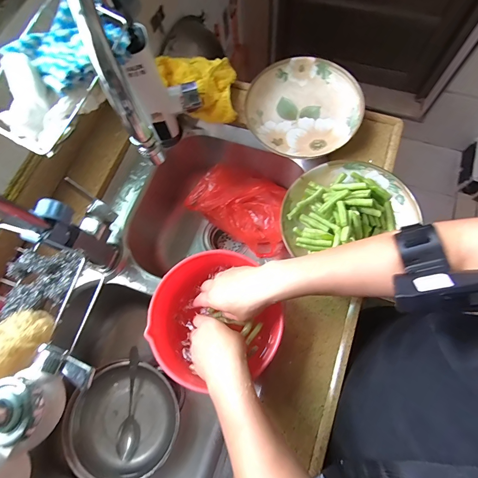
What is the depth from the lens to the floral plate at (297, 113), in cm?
53.4
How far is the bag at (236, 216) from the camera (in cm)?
64.4
